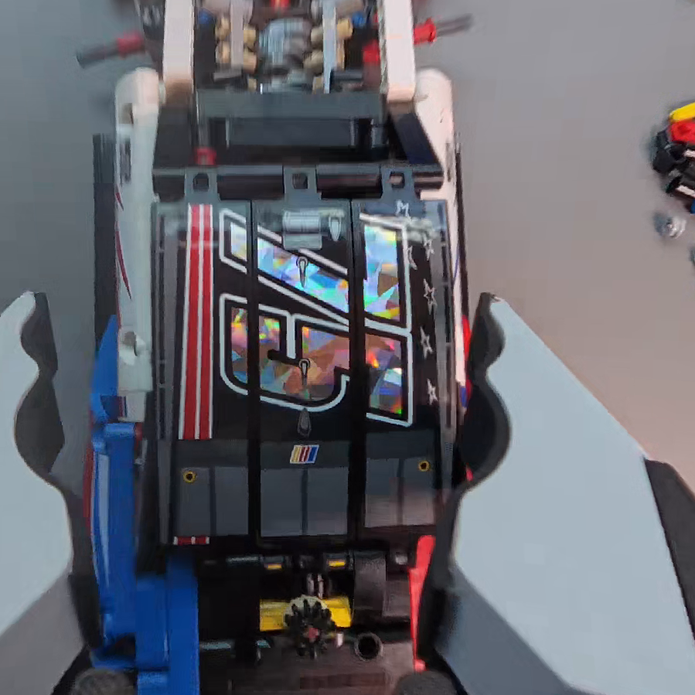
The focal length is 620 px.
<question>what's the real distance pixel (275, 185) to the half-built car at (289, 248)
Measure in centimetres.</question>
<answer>1.8 centimetres</answer>
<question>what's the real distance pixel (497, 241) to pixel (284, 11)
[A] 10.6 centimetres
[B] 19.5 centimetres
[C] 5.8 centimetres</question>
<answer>A</answer>
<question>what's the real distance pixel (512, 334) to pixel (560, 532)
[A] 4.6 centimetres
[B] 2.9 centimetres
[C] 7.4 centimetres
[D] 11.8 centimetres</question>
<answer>A</answer>
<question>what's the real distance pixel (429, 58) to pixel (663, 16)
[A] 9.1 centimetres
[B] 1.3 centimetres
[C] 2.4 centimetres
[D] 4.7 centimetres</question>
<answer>A</answer>
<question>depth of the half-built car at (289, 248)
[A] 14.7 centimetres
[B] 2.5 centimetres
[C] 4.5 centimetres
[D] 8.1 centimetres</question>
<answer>A</answer>
